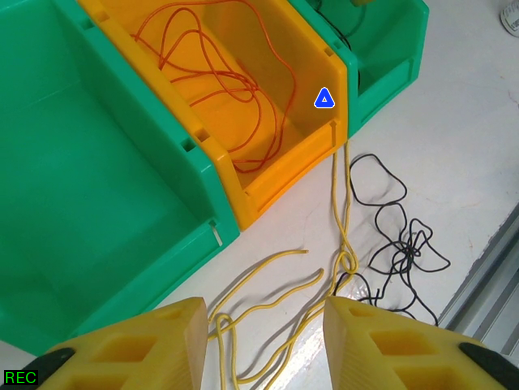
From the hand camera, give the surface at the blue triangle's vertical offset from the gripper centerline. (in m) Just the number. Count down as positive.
-0.034
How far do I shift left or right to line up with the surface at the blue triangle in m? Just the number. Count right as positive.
0.046
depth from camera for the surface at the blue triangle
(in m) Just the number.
0.240
